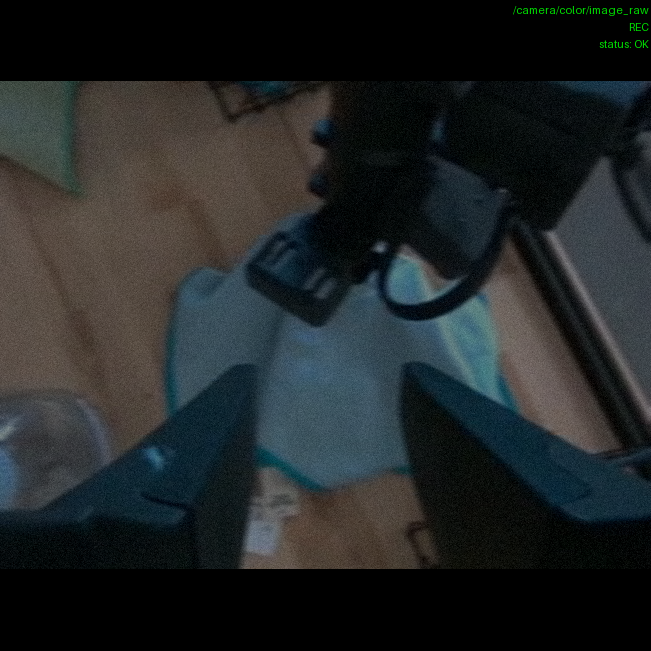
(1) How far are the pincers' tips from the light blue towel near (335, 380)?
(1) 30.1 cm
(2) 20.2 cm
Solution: 1
